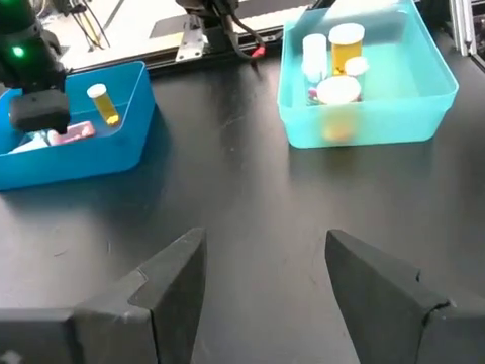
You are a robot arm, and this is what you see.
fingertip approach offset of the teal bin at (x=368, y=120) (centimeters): 26.8
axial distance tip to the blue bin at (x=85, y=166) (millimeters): 324
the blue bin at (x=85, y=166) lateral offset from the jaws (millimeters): left by 217
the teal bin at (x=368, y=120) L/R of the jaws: right
